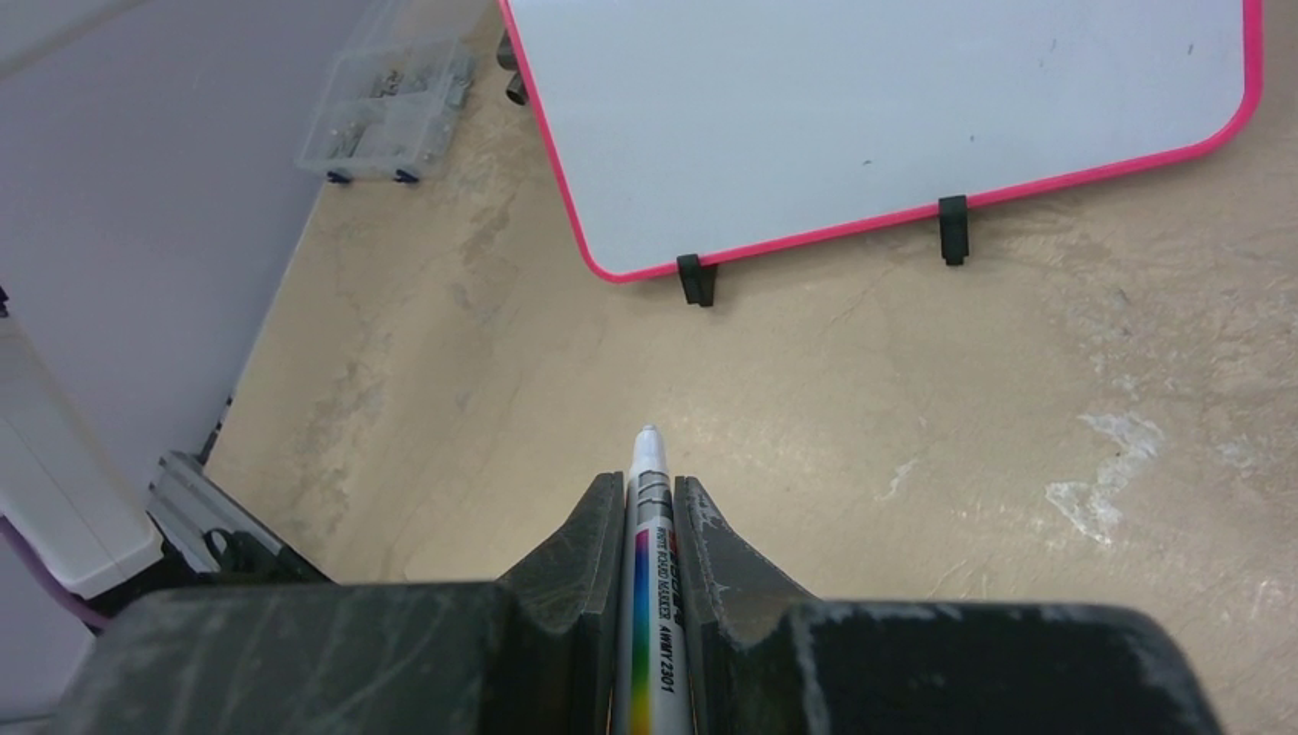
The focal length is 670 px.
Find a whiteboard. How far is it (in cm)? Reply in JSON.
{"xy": [764, 126], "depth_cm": 36.7}
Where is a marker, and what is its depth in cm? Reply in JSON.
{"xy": [651, 695], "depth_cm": 8.6}
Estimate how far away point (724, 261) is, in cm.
40.3
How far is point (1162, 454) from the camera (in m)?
0.289
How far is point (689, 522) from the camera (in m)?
0.109
